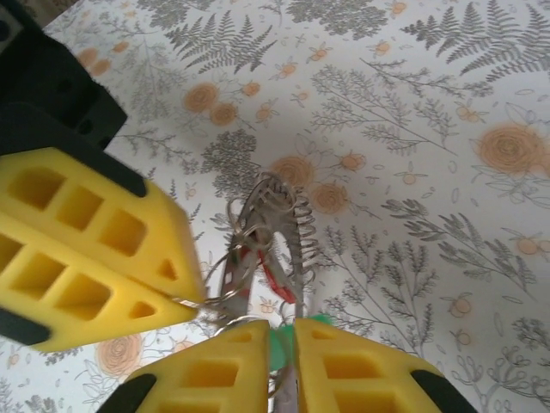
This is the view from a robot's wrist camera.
Operator: Verify: the surface at 149,161 has smaller depth from the camera than the surface at 375,293. Write 1 for yes and 0 for no.
Robot: 0
Operator: Verify: the surface at 481,204 has smaller depth from the camera than the surface at 383,154. Write 1 for yes and 0 for no.
Robot: 1
Operator: Verify: the surface at 435,123 has smaller depth from the camera than the surface at 72,184. Write 1 for yes and 0 for no.
Robot: 0
Operator: distance camera the surface at 472,341
Report lengths in cm. Reply in plain English.
Robot: The surface at 472,341 has a depth from the camera of 20.8 centimetres.
Operator: Between the surface at 72,184 and the surface at 149,161, what's the distance (cm)? Reply in plain English.
Robot: The segment joining the surface at 72,184 and the surface at 149,161 has a length of 26.9 centimetres.
